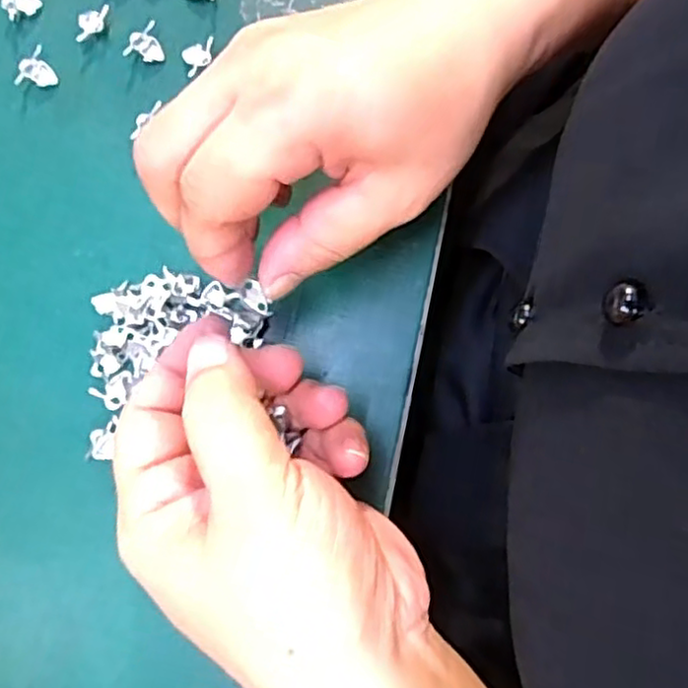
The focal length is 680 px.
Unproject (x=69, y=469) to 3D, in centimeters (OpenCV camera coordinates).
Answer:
(-9.9, 4.5, 25.9)

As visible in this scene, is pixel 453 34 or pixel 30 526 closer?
pixel 453 34

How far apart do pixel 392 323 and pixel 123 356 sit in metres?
0.100

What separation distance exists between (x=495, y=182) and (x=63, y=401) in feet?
0.617

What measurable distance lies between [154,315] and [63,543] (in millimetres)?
86

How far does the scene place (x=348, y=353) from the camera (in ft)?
0.841

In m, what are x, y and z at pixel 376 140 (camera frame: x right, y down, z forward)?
(0.009, -0.056, 0.181)

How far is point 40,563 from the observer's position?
0.257 metres

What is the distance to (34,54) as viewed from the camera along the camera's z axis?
0.276 m

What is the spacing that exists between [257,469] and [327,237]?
0.072 meters

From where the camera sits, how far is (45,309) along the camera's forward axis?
0.875 ft

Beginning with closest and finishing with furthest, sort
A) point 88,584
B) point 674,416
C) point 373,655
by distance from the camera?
point 674,416, point 373,655, point 88,584

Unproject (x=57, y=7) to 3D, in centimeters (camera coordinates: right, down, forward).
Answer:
(-11.8, -13.9, 27.8)

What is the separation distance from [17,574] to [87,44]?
203mm

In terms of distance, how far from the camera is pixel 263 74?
0.175 m

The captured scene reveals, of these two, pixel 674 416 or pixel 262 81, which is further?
pixel 262 81

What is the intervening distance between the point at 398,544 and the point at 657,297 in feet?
0.349

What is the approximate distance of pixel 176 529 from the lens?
0.621 feet

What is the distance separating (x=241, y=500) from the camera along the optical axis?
0.574 ft

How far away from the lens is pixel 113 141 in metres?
0.271

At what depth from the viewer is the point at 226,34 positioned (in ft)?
0.892

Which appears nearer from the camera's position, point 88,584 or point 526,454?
point 526,454

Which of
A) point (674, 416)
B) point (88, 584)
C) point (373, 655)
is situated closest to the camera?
point (674, 416)
